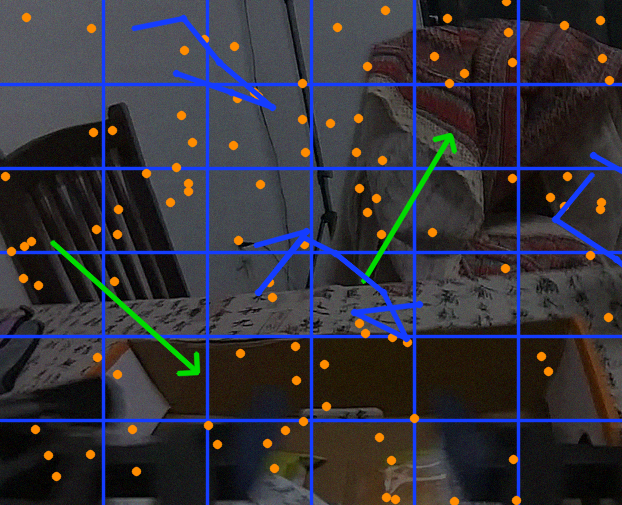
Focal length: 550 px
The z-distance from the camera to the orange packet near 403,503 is 8.7 inches.
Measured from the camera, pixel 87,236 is 38.8 inches away.
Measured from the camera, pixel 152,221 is 45.2 inches away.
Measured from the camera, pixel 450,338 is 13.1 inches away.
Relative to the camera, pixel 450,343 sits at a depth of 13.1 inches.
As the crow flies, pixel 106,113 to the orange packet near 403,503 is 42.8 inches.
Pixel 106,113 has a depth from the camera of 43.5 inches.
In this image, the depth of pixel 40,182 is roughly 34.4 inches.
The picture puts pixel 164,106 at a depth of 52.2 inches.
